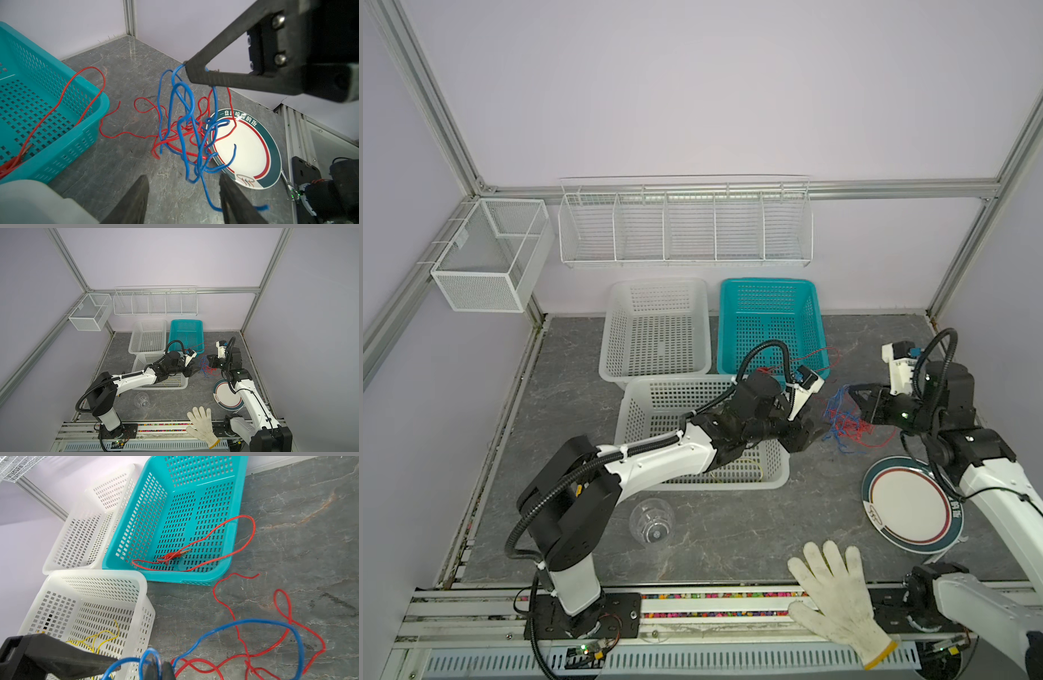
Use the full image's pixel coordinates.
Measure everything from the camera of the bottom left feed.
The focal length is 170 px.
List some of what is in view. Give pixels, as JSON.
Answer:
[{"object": "blue cable", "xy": [254, 621]}]

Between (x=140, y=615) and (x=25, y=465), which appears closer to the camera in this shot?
(x=140, y=615)

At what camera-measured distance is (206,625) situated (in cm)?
31.2

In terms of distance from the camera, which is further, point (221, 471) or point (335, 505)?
point (221, 471)

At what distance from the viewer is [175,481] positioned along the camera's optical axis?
50.9 cm

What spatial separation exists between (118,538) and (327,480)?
41.5cm

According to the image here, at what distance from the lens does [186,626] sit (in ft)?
1.068

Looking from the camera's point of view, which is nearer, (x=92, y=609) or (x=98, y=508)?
(x=92, y=609)

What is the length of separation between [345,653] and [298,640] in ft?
0.154

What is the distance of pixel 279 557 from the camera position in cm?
32.2

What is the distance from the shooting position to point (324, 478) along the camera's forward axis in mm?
360

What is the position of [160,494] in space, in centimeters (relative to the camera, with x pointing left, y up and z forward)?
(5.7, 19.8, 50.2)

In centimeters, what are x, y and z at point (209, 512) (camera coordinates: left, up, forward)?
(-6.8, 12.6, 43.5)

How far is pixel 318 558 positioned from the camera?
11.72 inches

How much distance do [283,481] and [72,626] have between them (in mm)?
609

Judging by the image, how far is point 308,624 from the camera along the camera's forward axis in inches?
10.30

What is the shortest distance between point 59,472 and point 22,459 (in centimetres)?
24.3

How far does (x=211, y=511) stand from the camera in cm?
43.7
